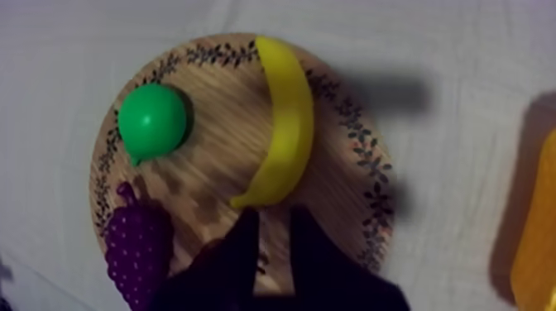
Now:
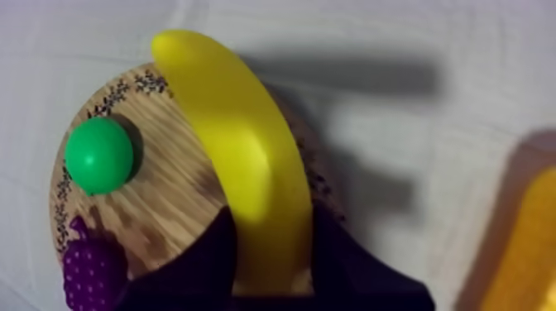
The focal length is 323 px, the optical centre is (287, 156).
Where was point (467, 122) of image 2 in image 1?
[487, 84]
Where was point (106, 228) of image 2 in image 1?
[151, 197]
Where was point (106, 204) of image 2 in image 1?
[152, 172]
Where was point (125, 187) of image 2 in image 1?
[174, 153]
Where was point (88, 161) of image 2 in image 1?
[145, 121]
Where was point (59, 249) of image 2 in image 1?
[97, 223]
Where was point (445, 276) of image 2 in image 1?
[479, 224]
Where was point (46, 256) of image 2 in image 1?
[82, 234]
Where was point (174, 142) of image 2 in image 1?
[226, 107]
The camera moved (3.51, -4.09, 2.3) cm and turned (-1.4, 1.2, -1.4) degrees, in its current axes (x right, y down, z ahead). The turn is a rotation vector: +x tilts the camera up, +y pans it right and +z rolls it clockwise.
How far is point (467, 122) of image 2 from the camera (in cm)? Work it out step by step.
In image 1: (487, 84)
Lens distortion: too large to triangulate
Estimated depth: about 22.8 cm
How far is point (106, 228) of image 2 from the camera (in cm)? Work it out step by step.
In image 1: (151, 197)
Lens distortion: too large to triangulate
Estimated depth: about 27.5 cm
